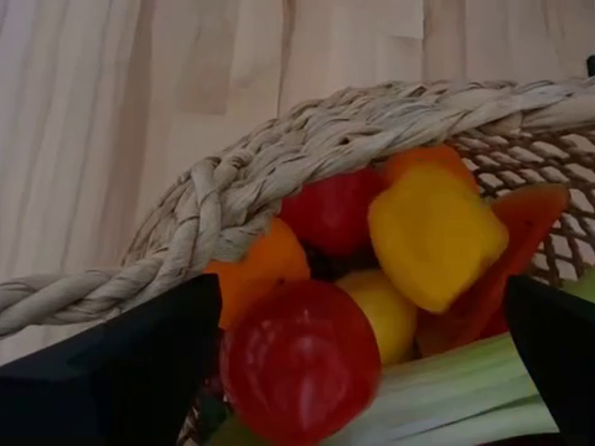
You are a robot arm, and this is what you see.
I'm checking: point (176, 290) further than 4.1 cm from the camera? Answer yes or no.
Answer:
yes
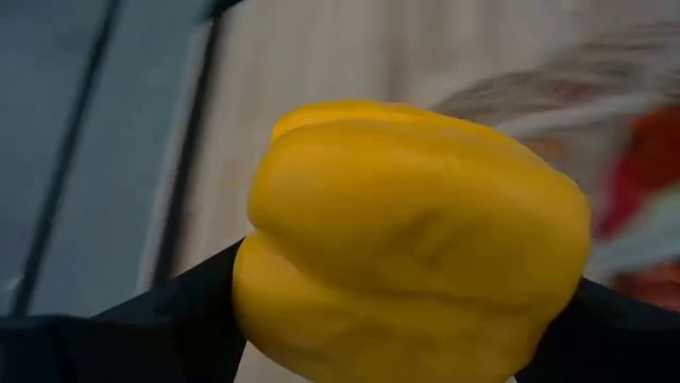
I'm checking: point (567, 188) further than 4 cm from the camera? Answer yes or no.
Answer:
yes
